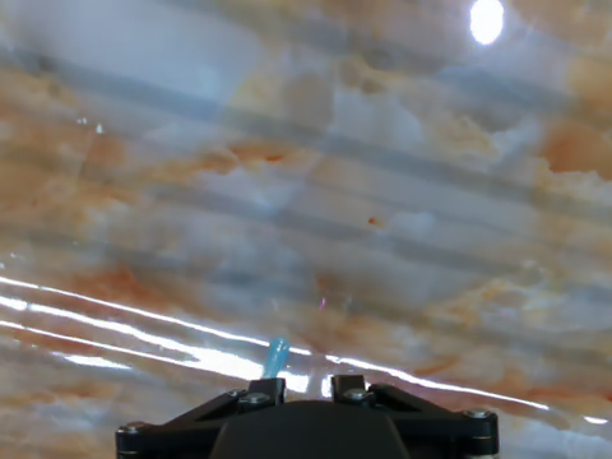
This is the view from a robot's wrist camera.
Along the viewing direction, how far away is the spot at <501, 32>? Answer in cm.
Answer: 21.1 centimeters
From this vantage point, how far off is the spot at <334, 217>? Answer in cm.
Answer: 25.6 centimeters
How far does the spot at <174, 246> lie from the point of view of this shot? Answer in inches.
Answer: 10.5 inches
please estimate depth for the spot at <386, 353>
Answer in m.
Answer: 0.301 meters
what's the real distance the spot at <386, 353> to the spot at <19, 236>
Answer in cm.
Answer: 18.7 centimeters
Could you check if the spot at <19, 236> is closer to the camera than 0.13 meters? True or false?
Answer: False
